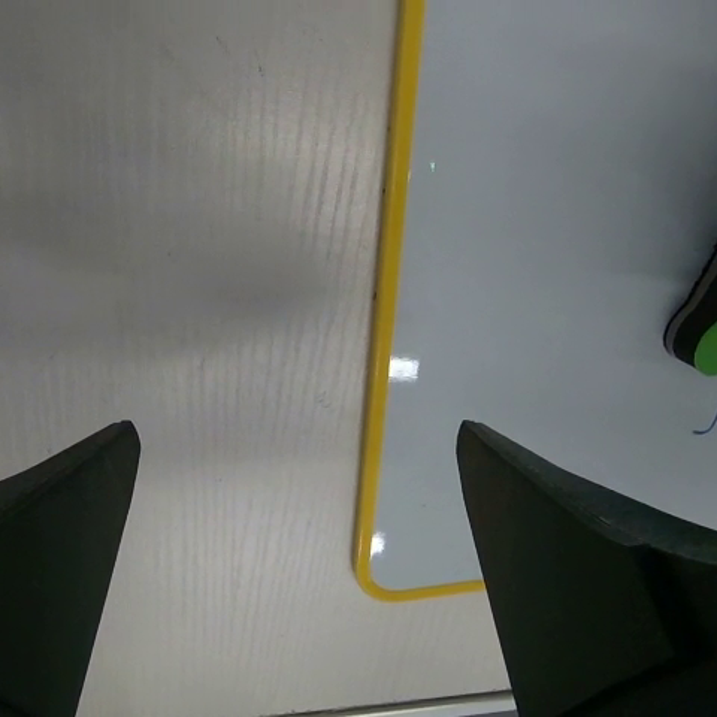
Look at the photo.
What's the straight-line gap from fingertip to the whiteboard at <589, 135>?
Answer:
5.5 in
